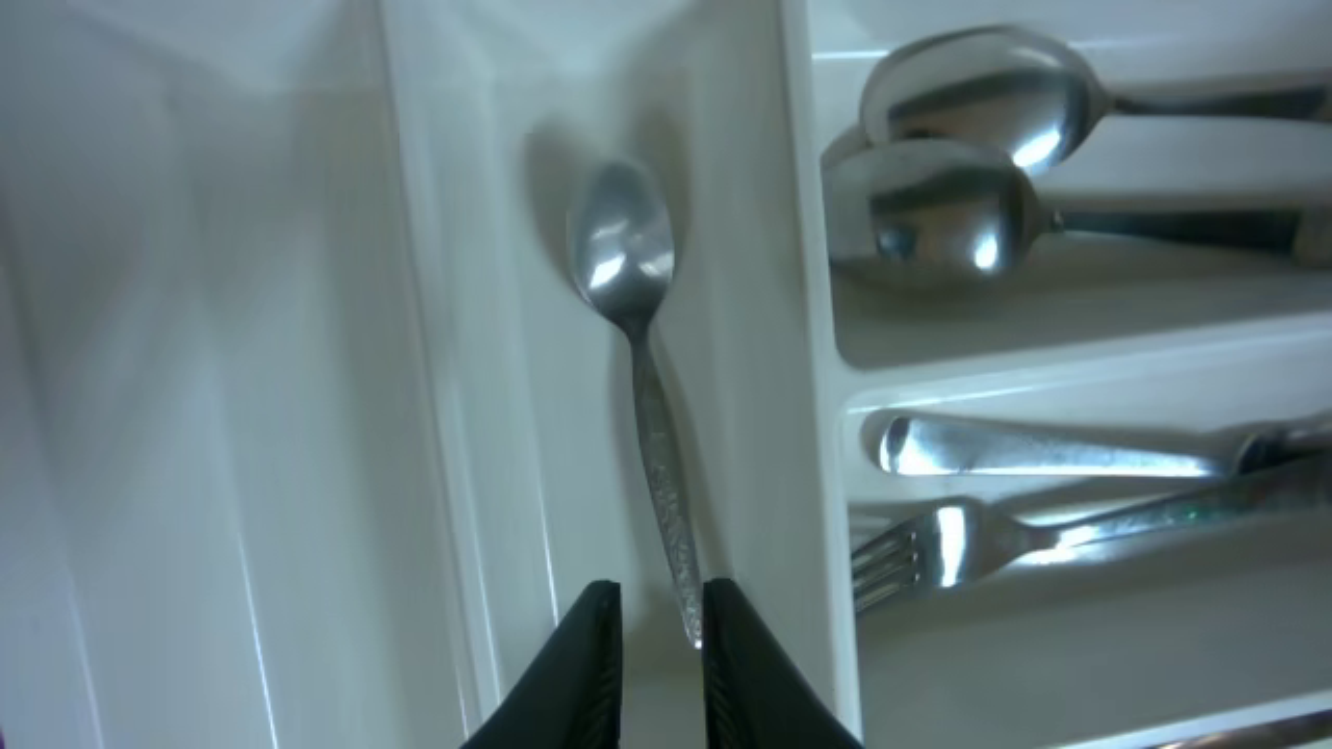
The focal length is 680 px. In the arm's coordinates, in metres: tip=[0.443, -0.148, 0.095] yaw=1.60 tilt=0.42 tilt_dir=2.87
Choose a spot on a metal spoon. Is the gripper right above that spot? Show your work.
Metal spoon: at (937, 217)
Going straight down, the gripper lands at: (616, 472)
Gap right in the picture ≈ 0.086 m
Gap up in the picture ≈ 0.074 m
Picture right, in the arm's axes = (cos(yaw), sin(yaw)) = (cos(1.60), sin(1.60)) = (-0.029, 1.000)
Picture up, in the arm's axes = (-sin(yaw), cos(yaw)) = (-1.000, -0.029)
Move = gap right * picture right + gap up * picture up = 0.086 * (-0.029, 1.000) + 0.074 * (-1.000, -0.029) = (-0.076, 0.084) m
Goal = tip + move = (0.443, -0.148) + (-0.076, 0.084) = (0.367, -0.064) m
Distance to move = sqrt((-0.076)^2 + 0.084^2) = 0.113 m
Lined up (within 0.02 m)? 0.113 >= 0.02, so no
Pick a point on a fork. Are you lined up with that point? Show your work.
Fork: at (960, 541)
Going straight down, the gripper lands at: (616, 472)
Gap right in the picture ≈ 0.105 m
Gap up in the picture ≈ -0.022 m
Picture right, in the arm's axes = (cos(yaw), sin(yaw)) = (cos(1.60), sin(1.60)) = (-0.029, 1.000)
Picture up, in the arm's axes = (-sin(yaw), cos(yaw)) = (-1.000, -0.029)
Move = gap right * picture right + gap up * picture up = 0.105 * (-0.029, 1.000) + (-0.022) * (-1.000, -0.029) = (0.019, 0.106) m
Goal = tip + move = (0.443, -0.148) + (0.019, 0.106) = (0.462, -0.042) m
Distance to move = sqrt(0.019^2 + 0.106^2) = 0.108 m
Lined up (within 0.02 m)? 0.108 >= 0.02, so no
